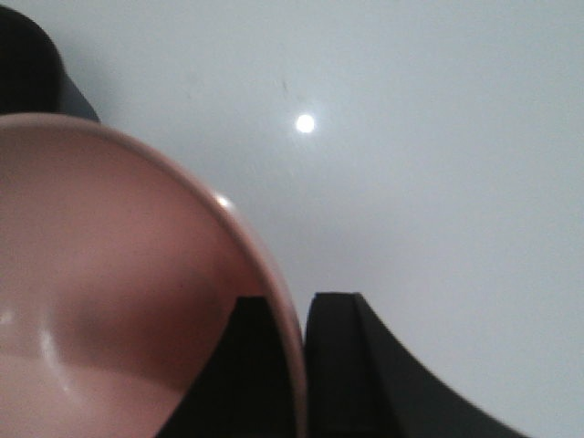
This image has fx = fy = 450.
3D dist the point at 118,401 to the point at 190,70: 10.8 inches
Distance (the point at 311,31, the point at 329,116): 3.2 inches
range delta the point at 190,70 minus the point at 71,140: 9.4 inches
